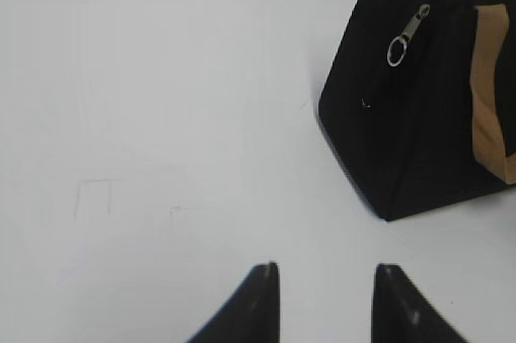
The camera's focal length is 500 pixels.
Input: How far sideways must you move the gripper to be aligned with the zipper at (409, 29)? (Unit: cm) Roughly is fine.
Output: 6 cm right, approximately.
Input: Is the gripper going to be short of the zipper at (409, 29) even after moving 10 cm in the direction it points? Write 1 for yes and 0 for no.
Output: 1
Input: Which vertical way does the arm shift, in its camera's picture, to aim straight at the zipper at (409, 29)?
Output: The answer is up.
